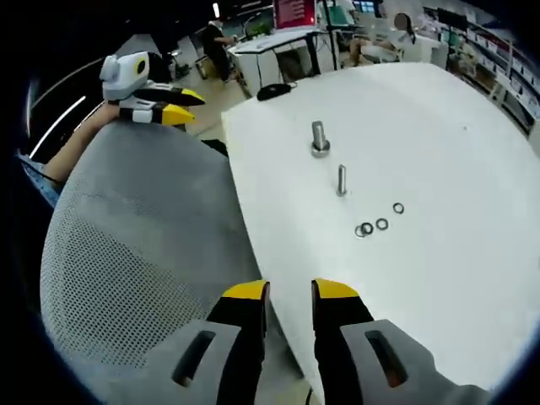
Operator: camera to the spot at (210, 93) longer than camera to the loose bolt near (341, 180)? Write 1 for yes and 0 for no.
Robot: 1
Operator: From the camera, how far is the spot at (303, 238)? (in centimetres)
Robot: 24.5 cm
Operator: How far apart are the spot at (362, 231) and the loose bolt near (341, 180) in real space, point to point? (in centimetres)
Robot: 7.7 cm
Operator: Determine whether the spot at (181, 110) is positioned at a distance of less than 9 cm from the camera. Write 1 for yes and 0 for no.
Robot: 0
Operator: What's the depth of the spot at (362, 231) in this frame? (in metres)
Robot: 0.228 m
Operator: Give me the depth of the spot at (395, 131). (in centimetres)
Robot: 30.7 cm
